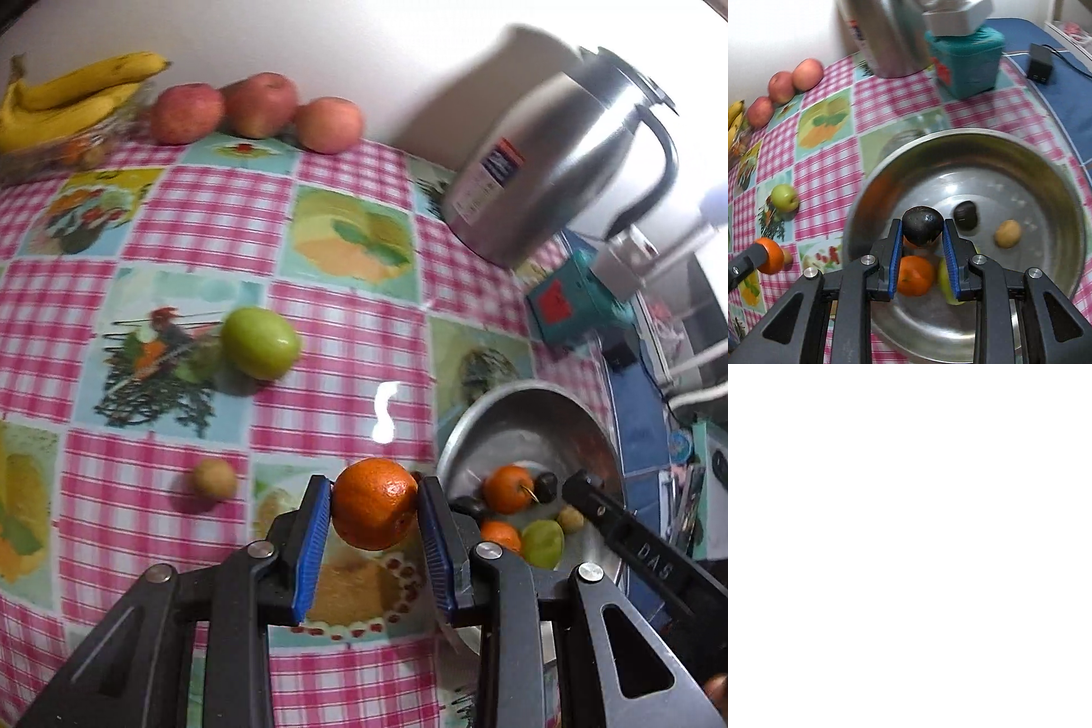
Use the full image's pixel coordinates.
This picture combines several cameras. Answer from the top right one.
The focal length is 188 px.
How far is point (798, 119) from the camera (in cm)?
28.6
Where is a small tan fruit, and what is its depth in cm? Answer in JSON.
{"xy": [1007, 233], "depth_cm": 14.6}
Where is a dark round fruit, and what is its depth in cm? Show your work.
Pixel: (922, 225)
Edge pixels: (903, 214), (939, 235)
Size in pixels = √((939 − 903)² + (235 − 214)²) = 42 px
True size ≈ 2.5 cm
Depth = focal length × true size ÷ size in pixels = 188 × 2.5 ÷ 42 = 11.2 cm
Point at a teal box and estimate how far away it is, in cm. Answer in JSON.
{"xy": [966, 61], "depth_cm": 16.8}
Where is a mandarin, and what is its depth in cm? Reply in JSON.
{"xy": [914, 275], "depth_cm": 13.8}
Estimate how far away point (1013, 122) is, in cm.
20.5
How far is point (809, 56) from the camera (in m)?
0.302
